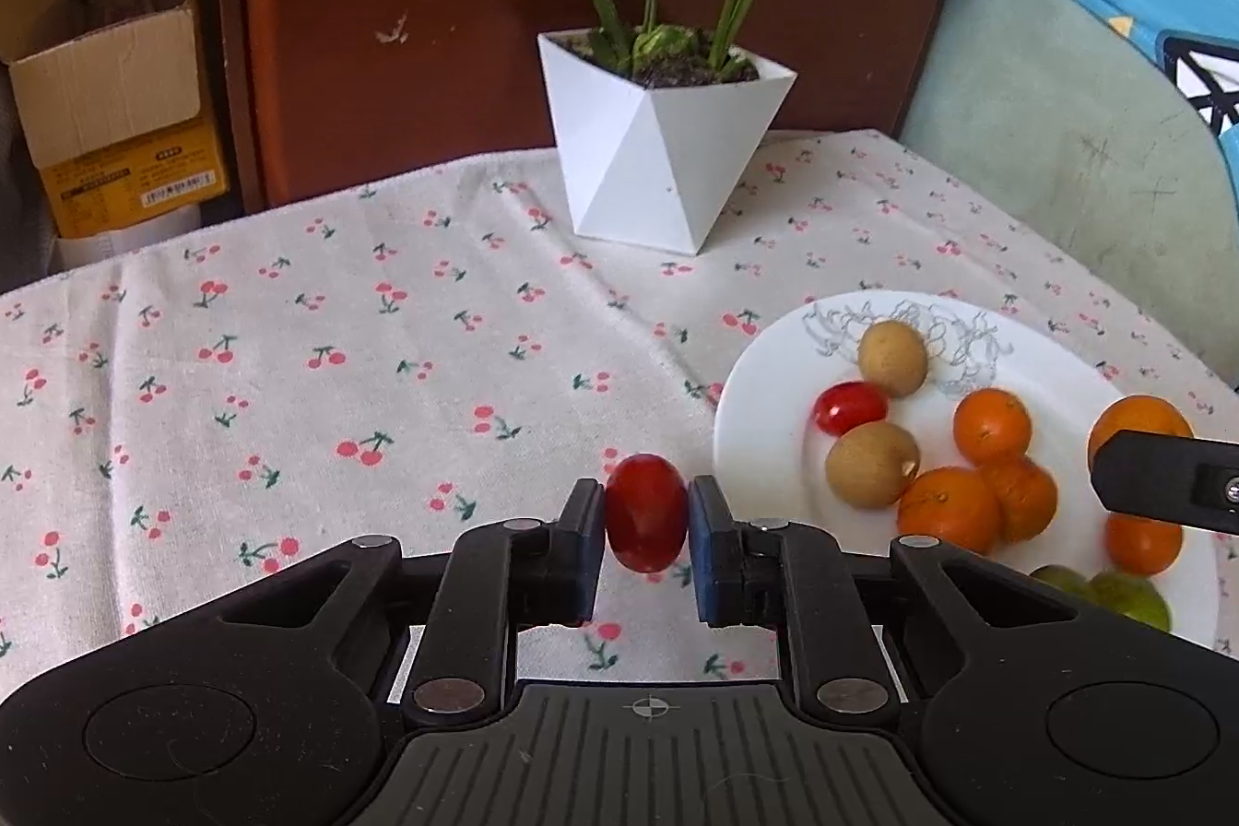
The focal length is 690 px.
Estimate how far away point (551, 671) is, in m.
0.157
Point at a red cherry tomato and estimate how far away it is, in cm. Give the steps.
Pixel: (643, 492)
Edges: (646, 454), (646, 572)
Size in the image = 572 - 454 = 118 px
Actual size ~ 2.6 cm
Distance = focal length * actual size / size in the image = 690 * 2.6 / 118 = 15.2 cm
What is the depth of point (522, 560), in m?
0.102
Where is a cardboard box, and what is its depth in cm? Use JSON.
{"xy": [110, 101], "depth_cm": 29.0}
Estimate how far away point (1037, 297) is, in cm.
33.1
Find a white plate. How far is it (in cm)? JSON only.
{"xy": [771, 451], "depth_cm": 21.3}
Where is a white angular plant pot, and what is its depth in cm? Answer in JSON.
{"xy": [653, 164], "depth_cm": 27.2}
